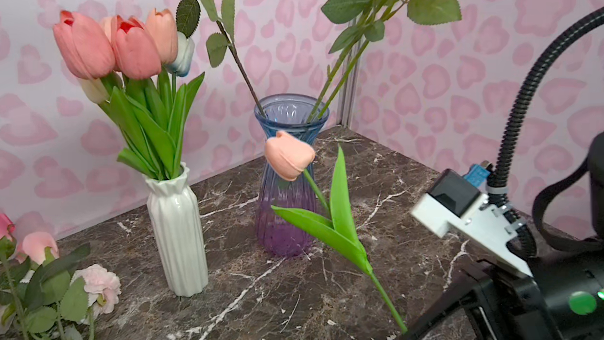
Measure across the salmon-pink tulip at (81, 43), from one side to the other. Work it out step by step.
Real size: about 3.4 cm
Edges: (61, 53), (103, 34)
Size in pixels = sqrt((103 - 61)^2 + (53 - 34)^2) = 46 px
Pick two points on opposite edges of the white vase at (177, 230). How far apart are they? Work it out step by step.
Real size: about 5.7 cm
Edges: (155, 236), (200, 225)
Size in pixels = sqrt((200 - 155)^2 + (236 - 225)^2) = 46 px
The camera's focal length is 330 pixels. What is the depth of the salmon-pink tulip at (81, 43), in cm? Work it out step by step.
Depth = focal length * real size / size in pixels = 330 * 3.4 / 46 = 24.4 cm
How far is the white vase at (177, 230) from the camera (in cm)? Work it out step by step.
Depth = focal length * real size / size in pixels = 330 * 5.7 / 46 = 40.9 cm
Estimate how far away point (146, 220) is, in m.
0.602
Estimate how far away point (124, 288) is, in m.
0.485
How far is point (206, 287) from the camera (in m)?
0.491
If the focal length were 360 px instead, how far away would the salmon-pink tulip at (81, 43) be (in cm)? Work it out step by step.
Depth = focal length * real size / size in pixels = 360 * 3.4 / 46 = 26.6 cm
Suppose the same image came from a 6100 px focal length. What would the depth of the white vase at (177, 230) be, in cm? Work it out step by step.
Depth = focal length * real size / size in pixels = 6100 * 5.7 / 46 = 755.9 cm
